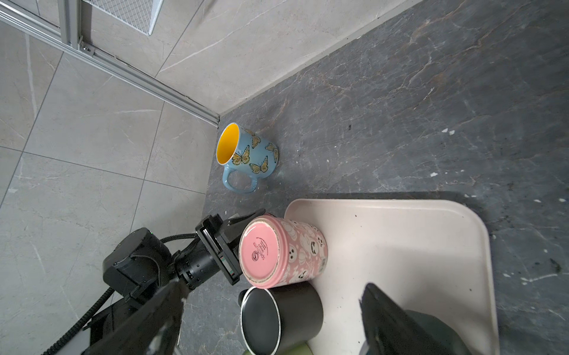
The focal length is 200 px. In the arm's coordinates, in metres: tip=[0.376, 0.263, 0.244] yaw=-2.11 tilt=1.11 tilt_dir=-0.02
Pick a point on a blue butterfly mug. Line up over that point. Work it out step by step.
Blue butterfly mug: pixel (246, 154)
Spot straight below the gripper: (402, 278)
Offset right in the image ≈ -0.201 m
Offset up in the image ≈ 0.211 m
Image right, in the arm's axes = (cos(yaw), sin(yaw)) = (cos(-2.11), sin(-2.11)) = (-0.513, -0.858)
Image up, in the arm's axes = (-sin(yaw), cos(yaw)) = (0.858, -0.513)
Move = offset right × image right + offset up × image up = -0.201 × (-0.513, -0.858) + 0.211 × (0.858, -0.513) = (0.284, 0.064) m
Goal = tip + move = (0.376, 0.263) + (0.284, 0.064) = (0.660, 0.327) m
Length of the move = √(0.284² + 0.064²) = 0.291 m
Lined up before the move (within 0.02 m)? 0.291 ≥ 0.02, so no
